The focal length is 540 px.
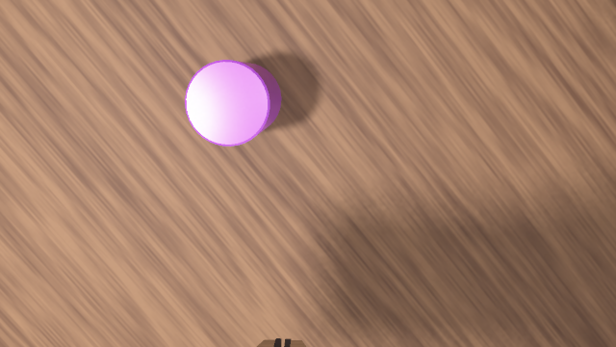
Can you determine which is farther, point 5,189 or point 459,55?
point 5,189

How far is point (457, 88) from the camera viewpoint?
0.809 ft

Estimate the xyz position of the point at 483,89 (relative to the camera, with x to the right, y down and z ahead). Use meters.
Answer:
(0.079, -0.038, 0.246)

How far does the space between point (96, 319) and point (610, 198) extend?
0.255 m

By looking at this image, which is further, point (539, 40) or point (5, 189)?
point (5, 189)

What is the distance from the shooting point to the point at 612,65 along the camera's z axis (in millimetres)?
242

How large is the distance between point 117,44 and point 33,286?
5.05 inches

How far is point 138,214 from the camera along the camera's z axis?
10.39 inches

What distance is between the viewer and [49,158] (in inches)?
10.28

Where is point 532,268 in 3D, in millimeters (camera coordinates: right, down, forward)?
(107, 45, 260)

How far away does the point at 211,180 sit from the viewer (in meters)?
0.259

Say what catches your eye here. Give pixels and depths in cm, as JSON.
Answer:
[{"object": "cylinder", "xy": [232, 101], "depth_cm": 20.5}]

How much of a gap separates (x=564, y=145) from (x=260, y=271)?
0.154 meters

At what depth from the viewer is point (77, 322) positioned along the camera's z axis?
275 millimetres

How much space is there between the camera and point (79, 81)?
0.833ft

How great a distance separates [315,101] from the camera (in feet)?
0.822

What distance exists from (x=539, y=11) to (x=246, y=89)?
5.33 inches
